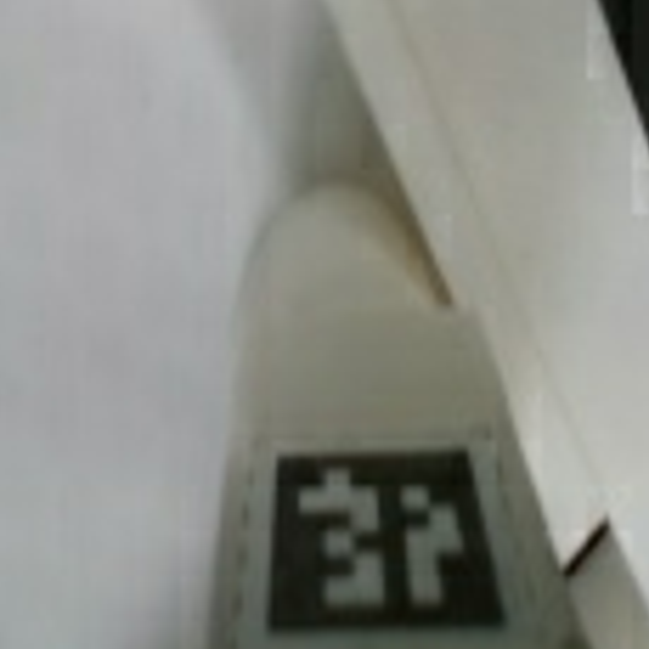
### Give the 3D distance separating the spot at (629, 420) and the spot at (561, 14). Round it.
They're about 4cm apart.

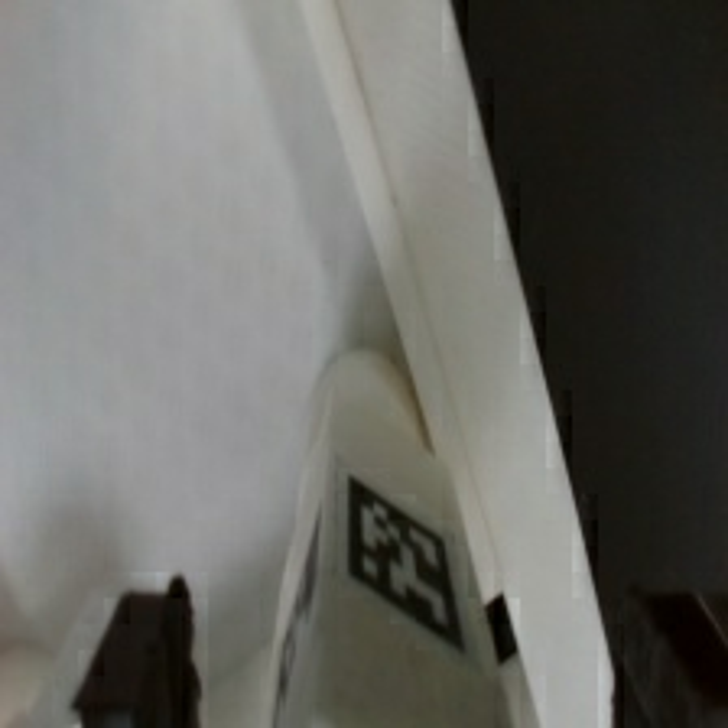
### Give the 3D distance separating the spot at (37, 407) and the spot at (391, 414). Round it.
They're about 10cm apart.

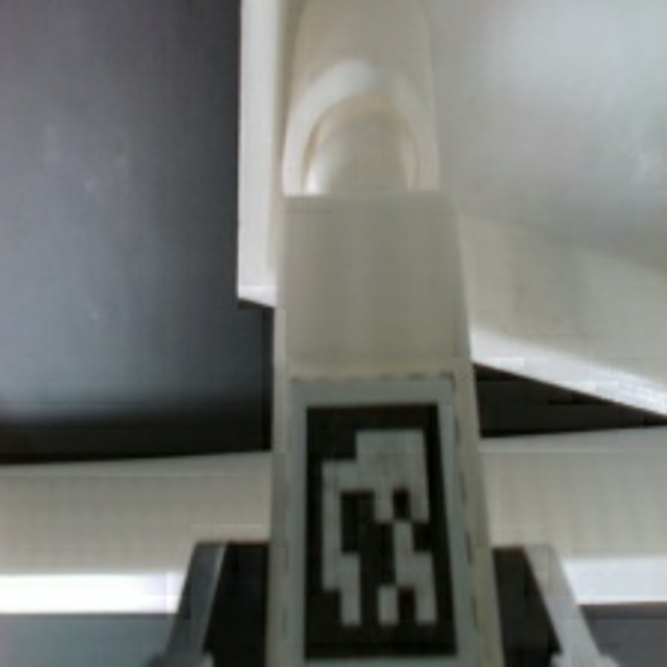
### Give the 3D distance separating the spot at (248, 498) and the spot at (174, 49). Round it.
They're about 11cm apart.

